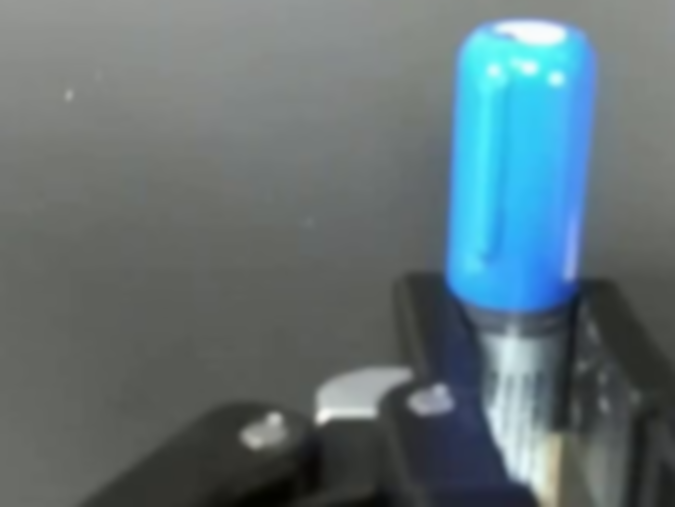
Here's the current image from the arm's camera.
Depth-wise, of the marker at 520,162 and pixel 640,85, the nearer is the marker at 520,162.
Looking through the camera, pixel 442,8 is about 25 centimeters away.
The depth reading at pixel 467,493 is 10 centimeters.
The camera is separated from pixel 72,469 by 28 centimeters.
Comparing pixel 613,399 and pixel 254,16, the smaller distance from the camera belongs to pixel 613,399.
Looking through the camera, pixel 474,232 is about 16 centimeters away.
